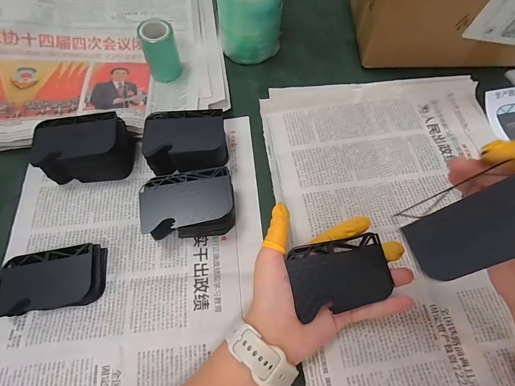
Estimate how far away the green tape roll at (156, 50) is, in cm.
38.0
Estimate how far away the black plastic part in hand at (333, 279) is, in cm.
24.9
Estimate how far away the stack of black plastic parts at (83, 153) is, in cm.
32.2
